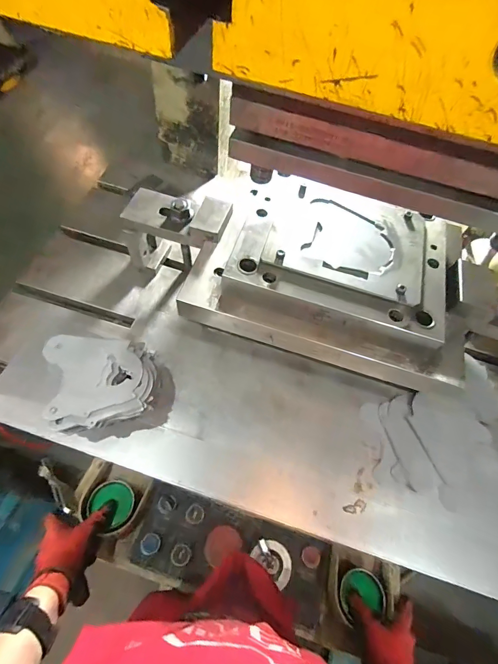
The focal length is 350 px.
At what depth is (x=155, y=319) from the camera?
2.177 feet

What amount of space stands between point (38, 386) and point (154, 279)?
0.289 m

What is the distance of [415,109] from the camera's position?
0.567ft

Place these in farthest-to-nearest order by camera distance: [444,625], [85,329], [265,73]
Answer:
[444,625]
[85,329]
[265,73]

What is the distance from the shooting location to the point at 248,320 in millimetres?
526

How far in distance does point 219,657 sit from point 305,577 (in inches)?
14.98

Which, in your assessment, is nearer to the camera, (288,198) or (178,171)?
(288,198)

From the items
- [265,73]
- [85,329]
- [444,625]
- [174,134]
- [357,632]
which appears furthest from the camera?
[444,625]

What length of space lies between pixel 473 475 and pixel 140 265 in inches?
27.41

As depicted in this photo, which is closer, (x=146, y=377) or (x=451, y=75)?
(x=451, y=75)

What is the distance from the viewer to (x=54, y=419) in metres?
0.478

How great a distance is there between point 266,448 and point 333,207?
410mm

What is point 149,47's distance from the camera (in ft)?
0.597

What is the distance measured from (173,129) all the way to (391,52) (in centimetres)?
79.4

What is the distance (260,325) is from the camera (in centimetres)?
52.5

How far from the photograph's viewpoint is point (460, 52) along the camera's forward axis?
0.491 feet

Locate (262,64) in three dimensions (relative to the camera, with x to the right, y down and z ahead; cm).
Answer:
(0.7, -13.5, 17.5)

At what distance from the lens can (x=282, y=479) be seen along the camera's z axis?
0.559m

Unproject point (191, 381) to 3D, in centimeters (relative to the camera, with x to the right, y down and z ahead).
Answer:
(-10.1, 8.7, 61.3)

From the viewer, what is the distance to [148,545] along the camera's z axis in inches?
21.71

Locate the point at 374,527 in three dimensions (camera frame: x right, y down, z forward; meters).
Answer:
(0.189, 0.293, 0.530)

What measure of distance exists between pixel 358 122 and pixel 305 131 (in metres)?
0.045

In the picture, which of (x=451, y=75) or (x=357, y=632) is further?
(x=357, y=632)
